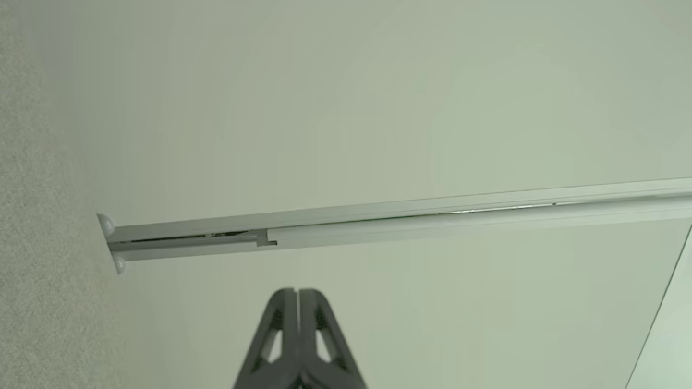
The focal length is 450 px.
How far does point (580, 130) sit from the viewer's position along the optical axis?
0.798m

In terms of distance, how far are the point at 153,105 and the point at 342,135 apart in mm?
284

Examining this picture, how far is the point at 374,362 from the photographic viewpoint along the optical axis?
90.7 centimetres

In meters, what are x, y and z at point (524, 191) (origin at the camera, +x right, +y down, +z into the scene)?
(0.311, -0.003, 0.820)

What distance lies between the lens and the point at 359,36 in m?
0.682

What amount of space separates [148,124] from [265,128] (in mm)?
174

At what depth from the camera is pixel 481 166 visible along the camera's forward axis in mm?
793

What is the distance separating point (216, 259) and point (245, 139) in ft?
0.714

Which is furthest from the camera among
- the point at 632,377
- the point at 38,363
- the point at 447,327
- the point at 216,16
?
the point at 632,377

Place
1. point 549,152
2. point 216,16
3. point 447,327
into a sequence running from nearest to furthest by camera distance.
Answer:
point 216,16, point 549,152, point 447,327

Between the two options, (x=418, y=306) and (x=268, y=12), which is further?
(x=418, y=306)

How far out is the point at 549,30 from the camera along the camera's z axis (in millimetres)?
728

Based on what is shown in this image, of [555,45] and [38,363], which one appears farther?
[555,45]

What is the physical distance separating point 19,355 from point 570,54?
2.610 feet

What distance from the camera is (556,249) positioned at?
0.877 m

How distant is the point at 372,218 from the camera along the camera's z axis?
2.612 ft

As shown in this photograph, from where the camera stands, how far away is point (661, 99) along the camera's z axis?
2.623 feet

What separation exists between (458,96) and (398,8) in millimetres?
160

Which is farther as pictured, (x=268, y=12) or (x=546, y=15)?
(x=546, y=15)

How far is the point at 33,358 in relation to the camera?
234 mm

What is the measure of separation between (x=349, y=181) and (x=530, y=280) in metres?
0.426

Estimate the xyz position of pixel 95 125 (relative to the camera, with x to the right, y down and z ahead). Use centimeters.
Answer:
(-36.6, -10.4, 65.5)

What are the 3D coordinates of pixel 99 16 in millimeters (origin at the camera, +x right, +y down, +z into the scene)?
(-325, -236, 607)
